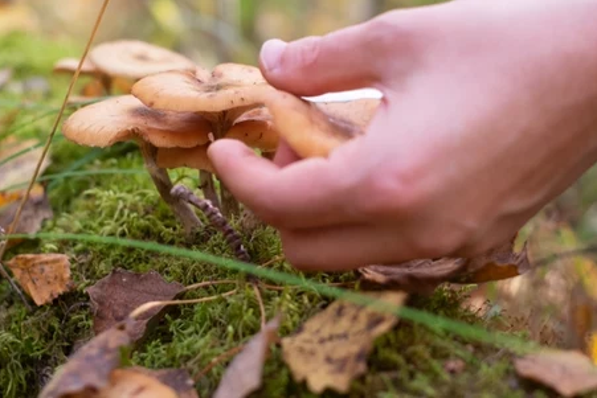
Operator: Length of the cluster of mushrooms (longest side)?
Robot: 0.107 metres or so.
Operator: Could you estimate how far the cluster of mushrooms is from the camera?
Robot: I'd say 0.334 metres.
